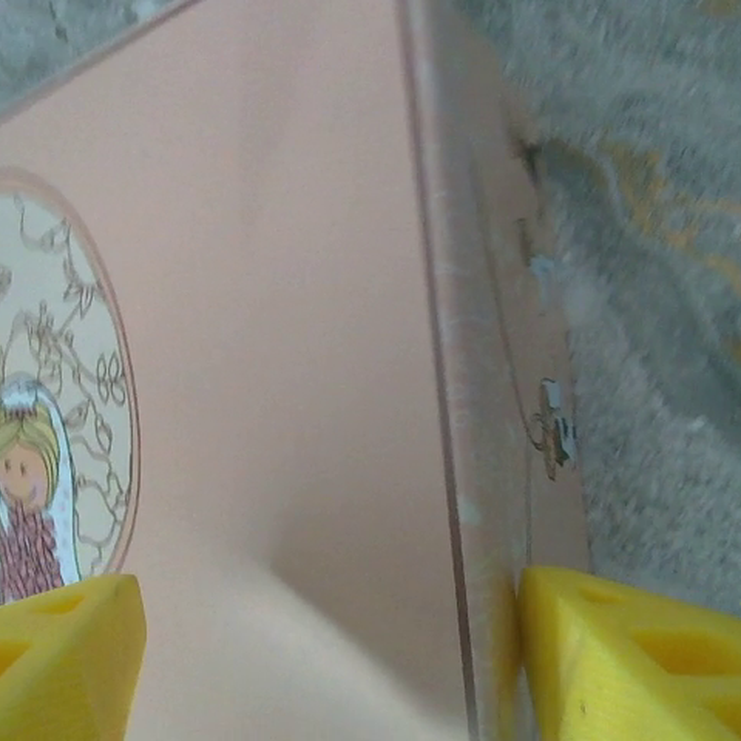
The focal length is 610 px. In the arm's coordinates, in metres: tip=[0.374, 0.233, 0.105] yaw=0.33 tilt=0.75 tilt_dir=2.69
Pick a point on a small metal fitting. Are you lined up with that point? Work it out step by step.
Small metal fitting: pixel (551, 425)
Where the gripper would land if it went straight down: (341, 592)
Offset right in the picture ≈ 0.020 m
Offset up in the picture ≈ 0.024 m
Picture right, in the arm's axes = (cos(yaw), sin(yaw)) = (cos(0.33), sin(0.33)) = (0.946, 0.324)
Picture up, in the arm's axes = (-sin(yaw), cos(yaw)) = (-0.324, 0.946)
Move = offset right * picture right + offset up * picture up = 0.020 * (0.946, 0.324) + 0.024 * (-0.324, 0.946) = (0.011, 0.029) m
Goal = tip + move = (0.374, 0.233) + (0.011, 0.029) = (0.385, 0.262) m
Distance to move = sqrt(0.011^2 + 0.029^2) = 0.031 m
Lined up (within 0.02 m)? 0.031 >= 0.02, so no
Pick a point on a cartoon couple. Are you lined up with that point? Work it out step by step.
Cartoon couple: pixel (25, 482)
Where the gripper would land if it went straight down: (341, 592)
Offset right in the picture ≈ -0.087 m
Offset up in the picture ≈ 0.013 m
Picture right, in the arm's axes = (cos(yaw), sin(yaw)) = (cos(0.33), sin(0.33)) = (0.946, 0.324)
Picture up, in the arm's axes = (-sin(yaw), cos(yaw)) = (-0.324, 0.946)
Move = offset right * picture right + offset up * picture up = -0.087 * (0.946, 0.324) + 0.013 * (-0.324, 0.946) = (-0.087, -0.016) m
Goal = tip + move = (0.374, 0.233) + (-0.087, -0.016) = (0.287, 0.217) m
Distance to move = sqrt((-0.087)^2 + (-0.016)^2) = 0.088 m
Lined up (within 0.02 m)? 0.088 >= 0.02, so no
